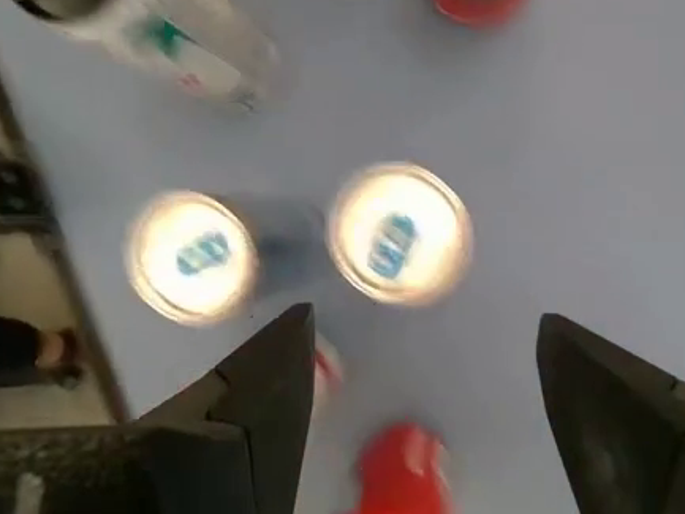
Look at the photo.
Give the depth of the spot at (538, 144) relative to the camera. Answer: Maybe 12.0 inches.
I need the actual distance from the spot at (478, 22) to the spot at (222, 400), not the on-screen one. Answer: approx 11.7 inches
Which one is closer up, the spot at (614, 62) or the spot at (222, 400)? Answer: The spot at (222, 400) sits closer.
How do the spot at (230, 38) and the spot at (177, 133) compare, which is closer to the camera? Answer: I'd say the spot at (230, 38).
